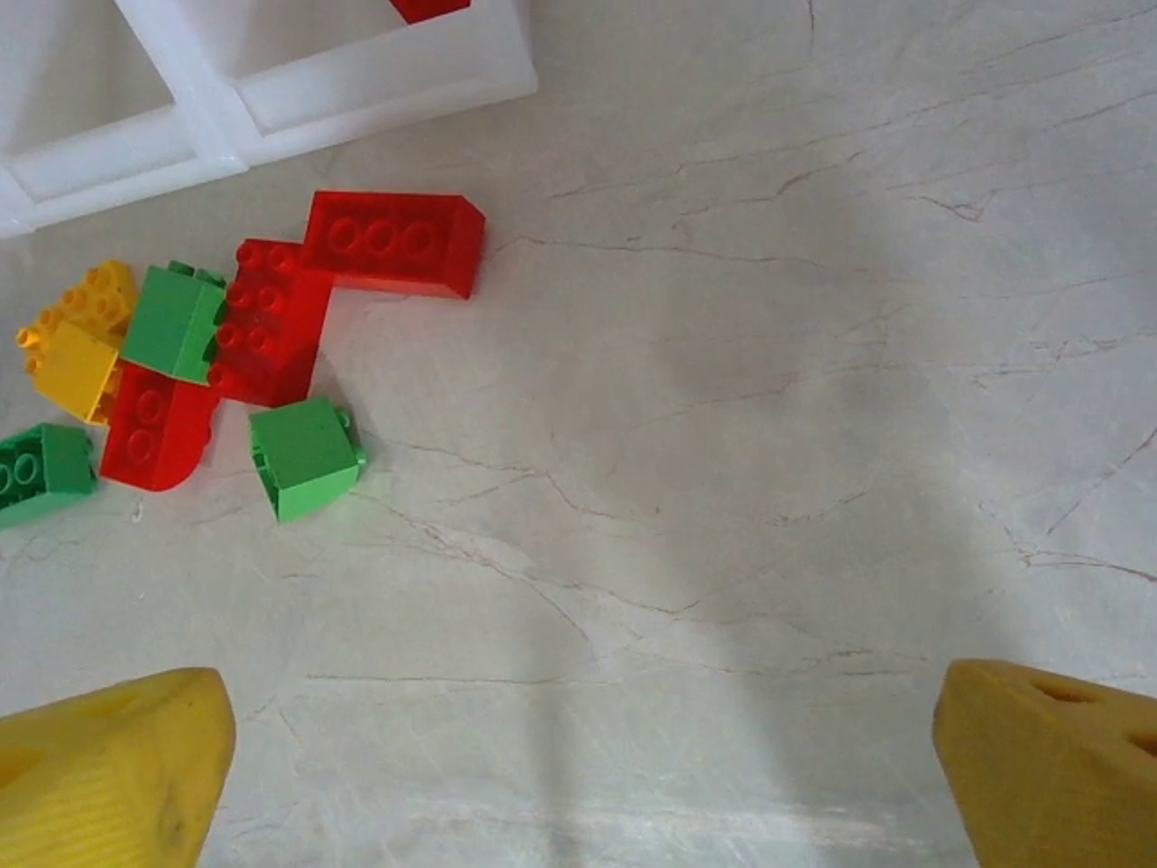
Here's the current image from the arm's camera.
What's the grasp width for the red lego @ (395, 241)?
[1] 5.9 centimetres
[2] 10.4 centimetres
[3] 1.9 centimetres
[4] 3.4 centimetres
4
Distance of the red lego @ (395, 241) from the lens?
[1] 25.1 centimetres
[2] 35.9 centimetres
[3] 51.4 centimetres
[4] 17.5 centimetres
1
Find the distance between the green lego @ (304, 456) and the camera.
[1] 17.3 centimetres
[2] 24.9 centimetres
2
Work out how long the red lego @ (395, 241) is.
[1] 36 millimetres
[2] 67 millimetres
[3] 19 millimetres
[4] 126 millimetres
2
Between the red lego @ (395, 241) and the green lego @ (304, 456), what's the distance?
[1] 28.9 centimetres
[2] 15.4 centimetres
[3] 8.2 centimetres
3
